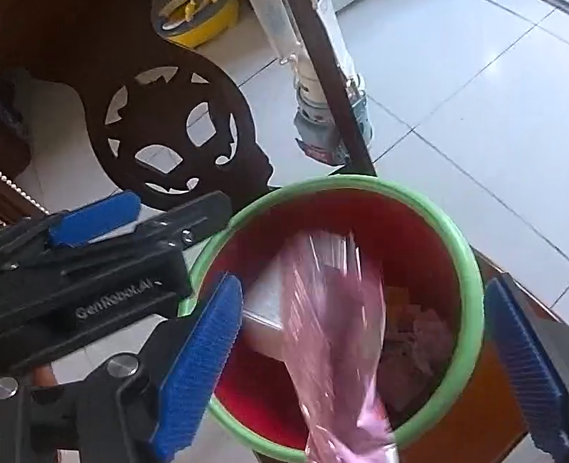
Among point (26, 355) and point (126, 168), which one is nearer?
point (26, 355)

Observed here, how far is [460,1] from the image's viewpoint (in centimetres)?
126.8

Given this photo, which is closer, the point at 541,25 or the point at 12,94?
the point at 541,25

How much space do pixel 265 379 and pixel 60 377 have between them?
1.14 metres

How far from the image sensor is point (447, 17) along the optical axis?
1259 mm

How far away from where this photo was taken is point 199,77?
16.16 inches

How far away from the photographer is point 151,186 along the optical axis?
46.9cm

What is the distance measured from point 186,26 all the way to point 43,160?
0.92m

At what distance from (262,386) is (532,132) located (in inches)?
38.49

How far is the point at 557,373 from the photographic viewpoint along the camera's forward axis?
71 mm

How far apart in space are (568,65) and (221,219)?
1283 mm

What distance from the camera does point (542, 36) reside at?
109.7 cm

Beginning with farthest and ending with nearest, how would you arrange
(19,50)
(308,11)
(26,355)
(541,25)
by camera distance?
(541,25)
(308,11)
(19,50)
(26,355)

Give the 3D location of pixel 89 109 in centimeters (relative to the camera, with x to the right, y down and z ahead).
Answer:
(-18.9, -10.7, 37.6)

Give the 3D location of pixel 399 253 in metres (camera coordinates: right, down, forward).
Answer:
(0.109, 0.022, 0.409)

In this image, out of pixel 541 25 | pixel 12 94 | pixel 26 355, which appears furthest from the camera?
pixel 12 94

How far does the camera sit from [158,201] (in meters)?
0.47

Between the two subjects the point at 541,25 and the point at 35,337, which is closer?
the point at 35,337

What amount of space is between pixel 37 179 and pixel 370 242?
5.947 feet

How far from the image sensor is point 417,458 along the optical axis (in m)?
0.47

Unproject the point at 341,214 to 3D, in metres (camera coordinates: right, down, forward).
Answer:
(0.053, -0.015, 0.406)

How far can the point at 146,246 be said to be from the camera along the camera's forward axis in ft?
0.44

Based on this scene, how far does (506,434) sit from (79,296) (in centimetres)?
50.8
